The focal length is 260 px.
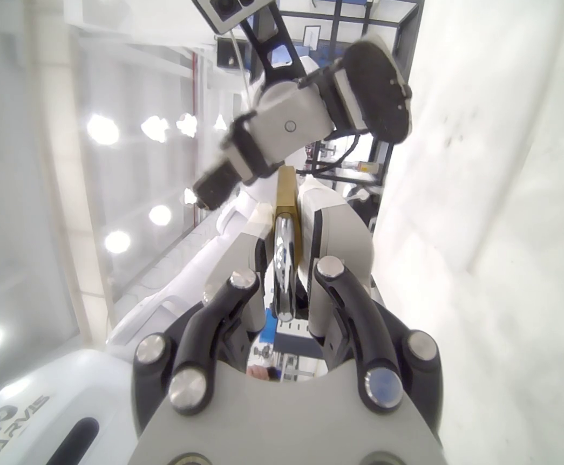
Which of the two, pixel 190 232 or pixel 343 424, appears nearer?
pixel 343 424

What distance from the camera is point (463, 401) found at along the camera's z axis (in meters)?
0.221

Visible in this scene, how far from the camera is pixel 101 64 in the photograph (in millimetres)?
3261

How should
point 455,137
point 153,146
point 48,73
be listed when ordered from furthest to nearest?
point 153,146
point 48,73
point 455,137

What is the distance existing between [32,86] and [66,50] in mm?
601

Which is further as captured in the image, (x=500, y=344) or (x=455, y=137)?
(x=455, y=137)

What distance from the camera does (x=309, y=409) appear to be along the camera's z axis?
0.058 m

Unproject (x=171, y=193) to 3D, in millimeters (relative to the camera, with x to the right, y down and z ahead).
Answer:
(-2190, -759, 5076)

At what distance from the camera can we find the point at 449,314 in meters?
0.259

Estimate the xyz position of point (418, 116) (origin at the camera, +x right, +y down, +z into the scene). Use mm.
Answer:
(213, -183, 385)

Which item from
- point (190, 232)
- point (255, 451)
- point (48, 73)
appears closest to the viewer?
point (255, 451)

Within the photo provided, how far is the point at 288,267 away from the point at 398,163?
43.6 cm

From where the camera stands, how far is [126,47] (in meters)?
3.508

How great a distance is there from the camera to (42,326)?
3245 millimetres

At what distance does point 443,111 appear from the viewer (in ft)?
1.009

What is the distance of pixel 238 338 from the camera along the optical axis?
8.3cm

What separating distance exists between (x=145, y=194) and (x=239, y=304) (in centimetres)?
494.5

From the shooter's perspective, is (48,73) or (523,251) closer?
(523,251)

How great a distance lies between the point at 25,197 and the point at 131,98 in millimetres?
1974

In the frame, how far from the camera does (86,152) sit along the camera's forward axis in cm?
324.7

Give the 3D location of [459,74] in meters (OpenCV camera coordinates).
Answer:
(0.207, -0.184, 0.273)

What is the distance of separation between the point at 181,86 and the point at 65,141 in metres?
2.503

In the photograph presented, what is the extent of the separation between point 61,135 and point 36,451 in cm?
402.2
